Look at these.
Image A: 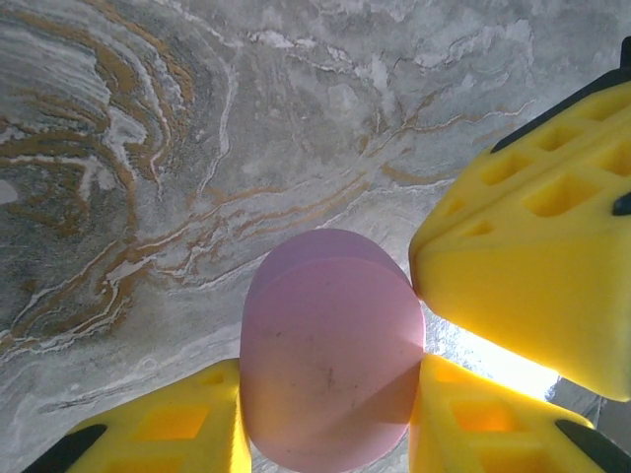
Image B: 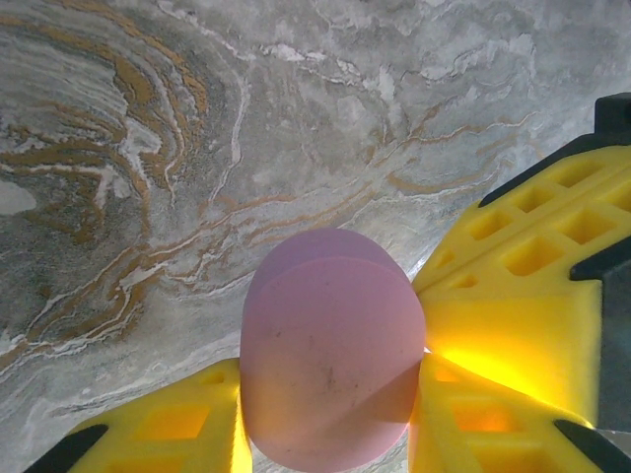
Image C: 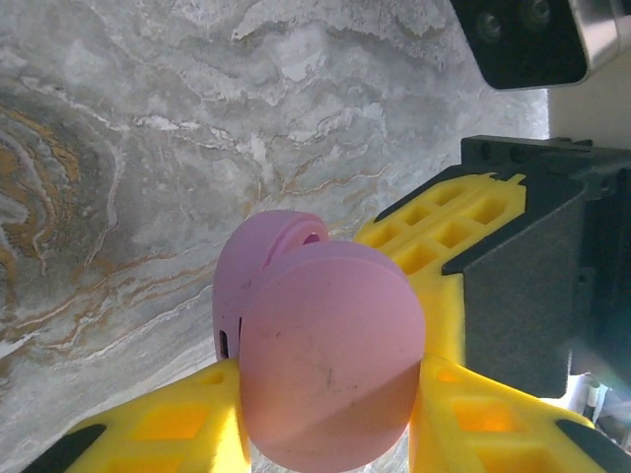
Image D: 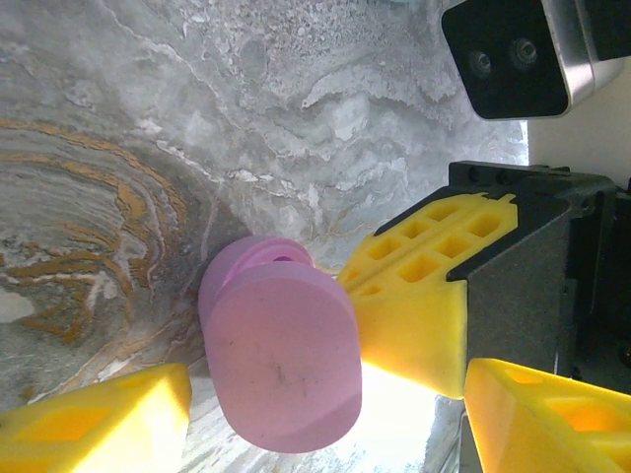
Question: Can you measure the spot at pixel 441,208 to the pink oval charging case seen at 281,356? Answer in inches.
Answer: approx 2.9 inches

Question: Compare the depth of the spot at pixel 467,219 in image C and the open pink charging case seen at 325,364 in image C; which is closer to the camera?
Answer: The open pink charging case seen at 325,364 in image C.

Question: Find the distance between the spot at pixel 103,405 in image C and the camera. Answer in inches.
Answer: Around 4.2 inches.

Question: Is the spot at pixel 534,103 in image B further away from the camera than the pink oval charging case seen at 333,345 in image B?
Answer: Yes

